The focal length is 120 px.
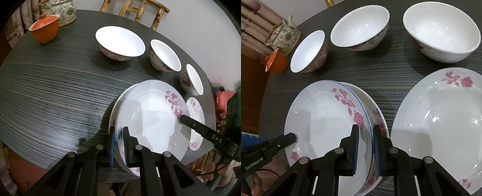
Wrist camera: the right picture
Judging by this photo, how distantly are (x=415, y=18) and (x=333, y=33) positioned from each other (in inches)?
5.44

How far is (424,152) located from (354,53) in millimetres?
204

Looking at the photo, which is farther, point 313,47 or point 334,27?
point 313,47

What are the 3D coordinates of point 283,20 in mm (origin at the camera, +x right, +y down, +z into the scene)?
(-319, -312, 311)

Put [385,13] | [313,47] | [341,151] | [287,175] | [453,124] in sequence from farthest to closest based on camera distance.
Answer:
[313,47]
[385,13]
[453,124]
[341,151]
[287,175]

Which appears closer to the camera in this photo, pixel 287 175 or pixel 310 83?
pixel 287 175

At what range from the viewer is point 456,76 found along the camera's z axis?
10.5cm

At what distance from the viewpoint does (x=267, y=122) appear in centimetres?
31.5

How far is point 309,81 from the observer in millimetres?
251

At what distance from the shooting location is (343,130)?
0.16 metres

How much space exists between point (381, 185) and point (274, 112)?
0.36 metres

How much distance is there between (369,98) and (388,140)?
0.192ft

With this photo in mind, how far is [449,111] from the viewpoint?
114mm

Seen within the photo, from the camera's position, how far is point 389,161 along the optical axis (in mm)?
71

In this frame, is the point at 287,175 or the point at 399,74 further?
the point at 399,74

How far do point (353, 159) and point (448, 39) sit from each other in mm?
205

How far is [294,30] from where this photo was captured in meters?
0.35

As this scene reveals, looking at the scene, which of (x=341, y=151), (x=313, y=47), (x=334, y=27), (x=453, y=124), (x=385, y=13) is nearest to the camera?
(x=341, y=151)

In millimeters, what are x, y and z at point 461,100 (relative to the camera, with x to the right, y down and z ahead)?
(126, 4, 107)

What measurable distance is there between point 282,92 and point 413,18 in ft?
1.25

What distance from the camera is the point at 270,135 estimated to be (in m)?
0.29

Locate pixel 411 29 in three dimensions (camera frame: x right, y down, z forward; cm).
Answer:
(6.6, -9.0, 12.3)

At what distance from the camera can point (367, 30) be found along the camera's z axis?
7.50 inches
